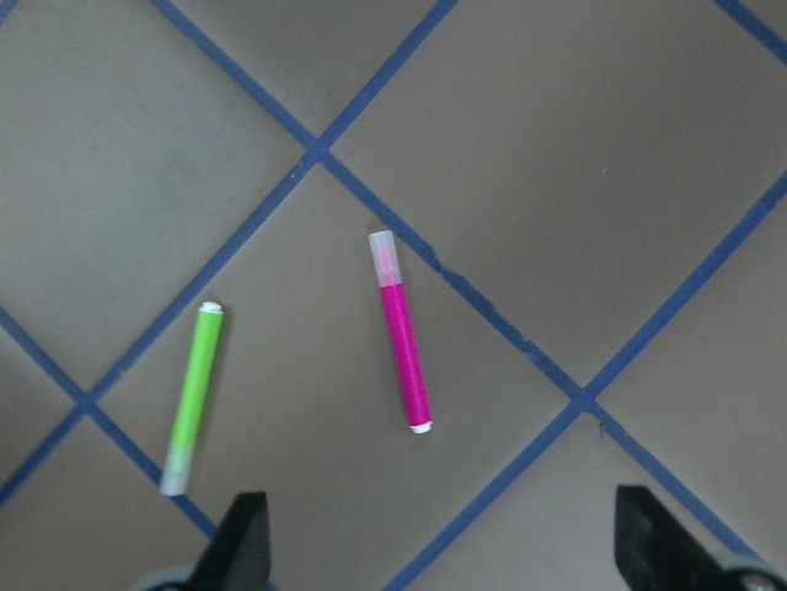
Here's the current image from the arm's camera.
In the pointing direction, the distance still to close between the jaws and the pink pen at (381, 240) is 214 mm.
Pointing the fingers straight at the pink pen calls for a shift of 22 mm left and 74 mm up.
